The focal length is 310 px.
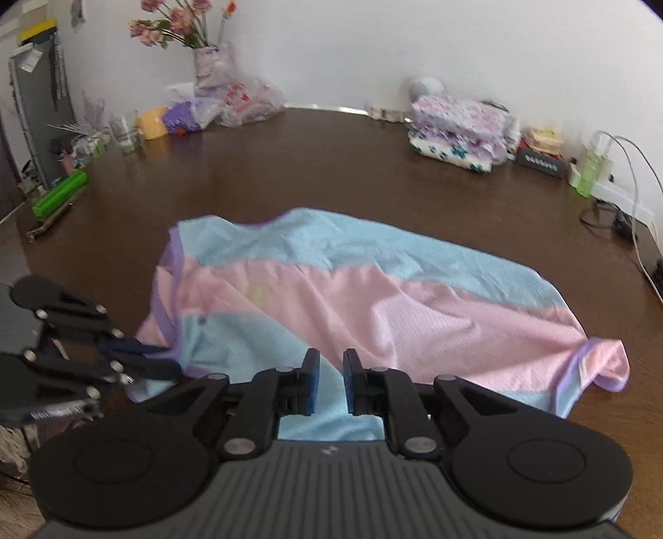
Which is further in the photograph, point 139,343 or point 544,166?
point 544,166

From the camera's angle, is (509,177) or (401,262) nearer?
(401,262)

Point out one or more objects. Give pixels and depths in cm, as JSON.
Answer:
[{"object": "vest", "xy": [352, 299], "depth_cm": 26.2}]

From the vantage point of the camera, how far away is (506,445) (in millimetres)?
52

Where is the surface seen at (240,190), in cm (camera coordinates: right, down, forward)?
(-13.4, -13.4, 42.6)

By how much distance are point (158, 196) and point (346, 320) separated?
393mm

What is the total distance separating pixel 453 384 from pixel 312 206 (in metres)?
0.329

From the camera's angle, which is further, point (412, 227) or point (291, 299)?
point (412, 227)

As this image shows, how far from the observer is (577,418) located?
0.169 metres

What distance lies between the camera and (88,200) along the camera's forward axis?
0.475m

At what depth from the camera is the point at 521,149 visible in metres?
0.488

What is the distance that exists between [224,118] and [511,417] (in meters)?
0.841

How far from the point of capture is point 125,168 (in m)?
0.571

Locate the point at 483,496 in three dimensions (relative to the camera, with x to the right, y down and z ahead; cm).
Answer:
(2.7, 3.8, 4.0)

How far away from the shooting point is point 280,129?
636 mm

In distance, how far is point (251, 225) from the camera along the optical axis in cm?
35.2

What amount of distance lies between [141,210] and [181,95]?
45.4 centimetres

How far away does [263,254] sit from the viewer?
0.983 feet
